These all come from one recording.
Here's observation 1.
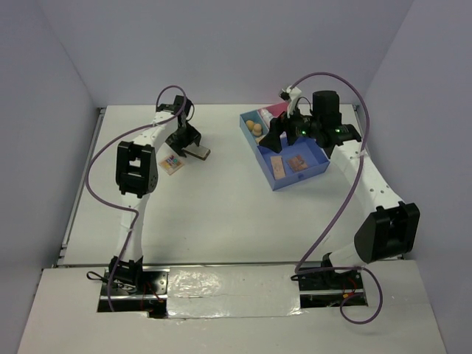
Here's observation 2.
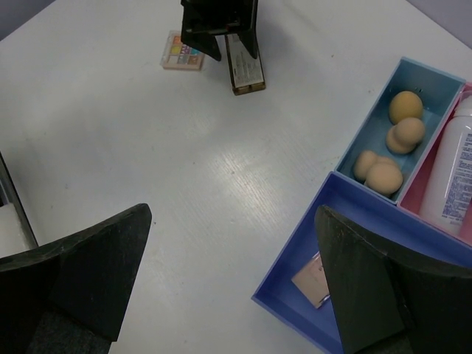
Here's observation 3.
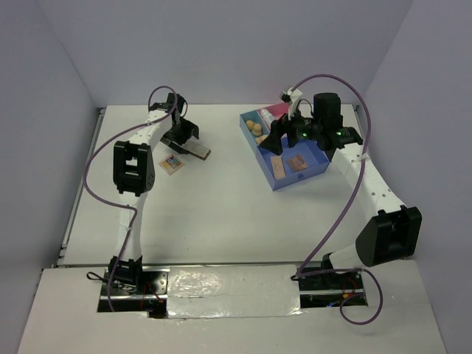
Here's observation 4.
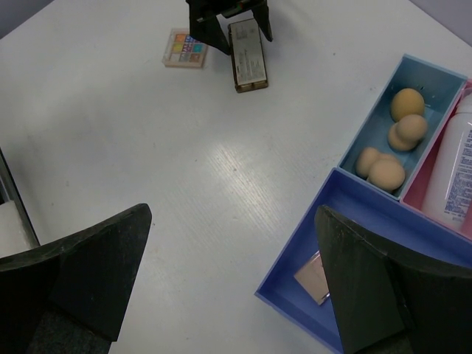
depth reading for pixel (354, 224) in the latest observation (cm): 11.5
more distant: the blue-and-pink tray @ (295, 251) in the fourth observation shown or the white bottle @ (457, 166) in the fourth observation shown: blue-and-pink tray
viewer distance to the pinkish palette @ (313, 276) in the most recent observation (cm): 35.5
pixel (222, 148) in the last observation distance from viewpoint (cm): 44.0
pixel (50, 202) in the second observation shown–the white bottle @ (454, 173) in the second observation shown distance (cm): 57.2
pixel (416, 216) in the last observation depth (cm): 30.3
